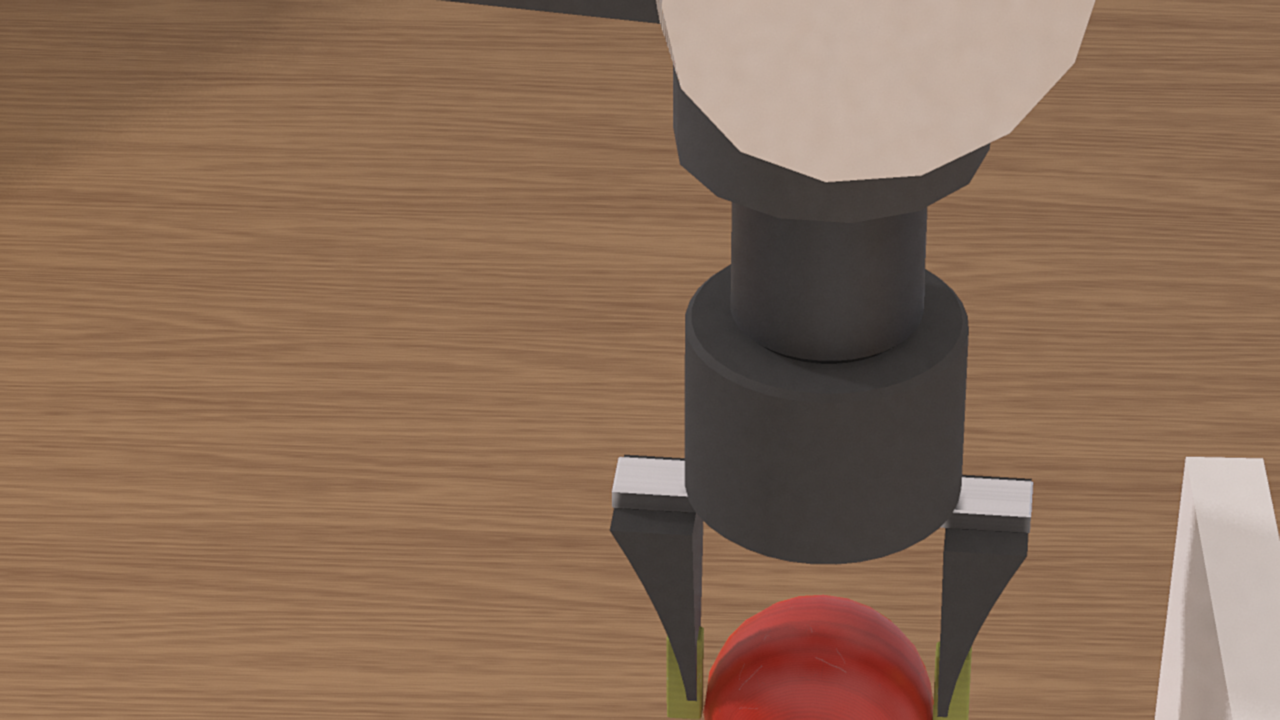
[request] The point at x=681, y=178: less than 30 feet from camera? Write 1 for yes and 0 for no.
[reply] 1
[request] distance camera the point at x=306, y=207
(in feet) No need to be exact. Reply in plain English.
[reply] Looks like 11 feet.
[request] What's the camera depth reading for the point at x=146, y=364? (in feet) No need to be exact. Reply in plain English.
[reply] It's roughly 11 feet from the lens.
